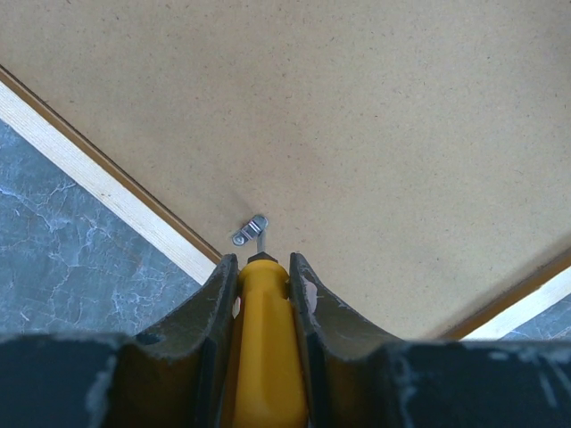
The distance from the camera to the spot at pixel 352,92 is 17.4 centimetres.
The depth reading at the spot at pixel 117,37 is 16.6 centimetres.
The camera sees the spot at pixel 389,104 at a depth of 17.6 centimetres.
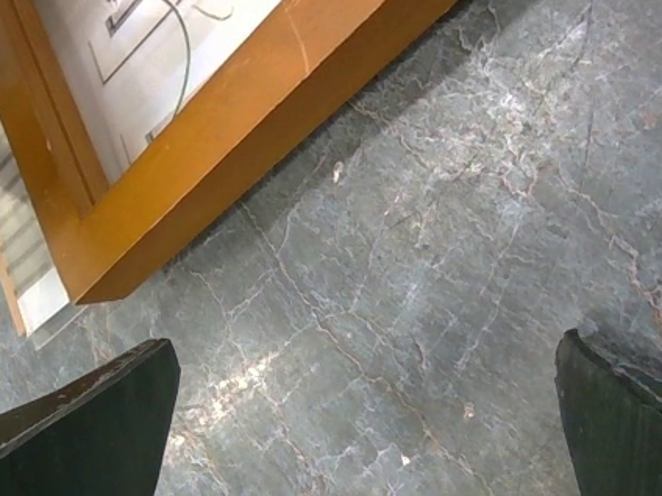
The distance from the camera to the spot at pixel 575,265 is 14.8 centimetres.
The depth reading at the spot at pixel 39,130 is 23.3 centimetres.
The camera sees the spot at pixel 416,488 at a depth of 17.6 centimetres.
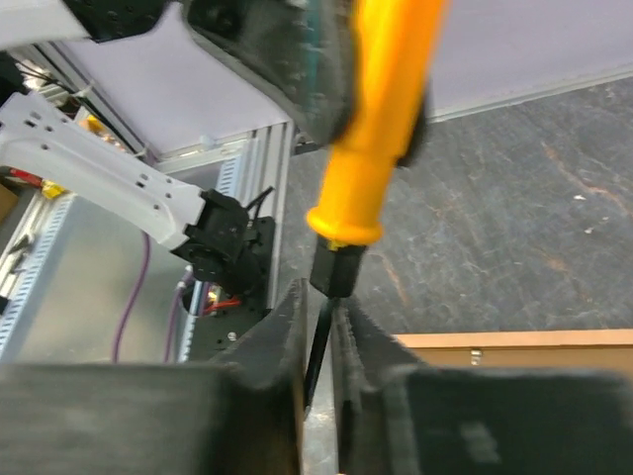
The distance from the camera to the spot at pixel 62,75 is 69.1 centimetres.
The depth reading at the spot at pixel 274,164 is 70.7 centimetres.
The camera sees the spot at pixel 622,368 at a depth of 37.9 centimetres.
